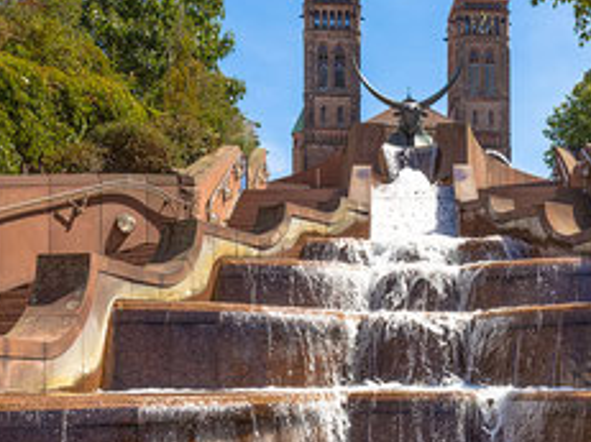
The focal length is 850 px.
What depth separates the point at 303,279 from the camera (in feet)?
38.2

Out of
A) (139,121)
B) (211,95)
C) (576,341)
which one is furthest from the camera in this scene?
(211,95)

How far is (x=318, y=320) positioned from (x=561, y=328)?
262cm

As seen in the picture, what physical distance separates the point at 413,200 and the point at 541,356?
1365 cm

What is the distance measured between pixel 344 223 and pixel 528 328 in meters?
9.65

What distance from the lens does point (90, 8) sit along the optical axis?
33500 millimetres

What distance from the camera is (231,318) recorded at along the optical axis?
29.2ft

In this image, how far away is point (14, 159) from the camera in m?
17.3

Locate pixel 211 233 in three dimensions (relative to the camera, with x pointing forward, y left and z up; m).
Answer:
(12.40, 1.15, -0.22)

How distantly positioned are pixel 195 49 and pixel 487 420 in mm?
28484

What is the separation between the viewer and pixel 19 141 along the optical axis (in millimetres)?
17610

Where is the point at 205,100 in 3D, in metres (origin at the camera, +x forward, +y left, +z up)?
(29.20, 2.78, 3.80)

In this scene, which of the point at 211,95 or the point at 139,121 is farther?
the point at 211,95

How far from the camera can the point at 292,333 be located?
29.9ft

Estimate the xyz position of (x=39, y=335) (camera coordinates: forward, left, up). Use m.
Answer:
(7.99, 2.27, -1.07)

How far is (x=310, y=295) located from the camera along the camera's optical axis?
11.6 metres

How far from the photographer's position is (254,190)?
21.8m

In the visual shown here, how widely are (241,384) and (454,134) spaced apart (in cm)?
1856

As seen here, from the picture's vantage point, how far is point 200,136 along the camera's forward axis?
70.0 feet

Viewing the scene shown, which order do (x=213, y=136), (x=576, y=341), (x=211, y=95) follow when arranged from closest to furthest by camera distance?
(x=576, y=341), (x=213, y=136), (x=211, y=95)

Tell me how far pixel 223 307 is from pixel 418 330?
219 cm

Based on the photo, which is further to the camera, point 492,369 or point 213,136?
point 213,136

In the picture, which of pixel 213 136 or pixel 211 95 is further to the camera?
pixel 211 95
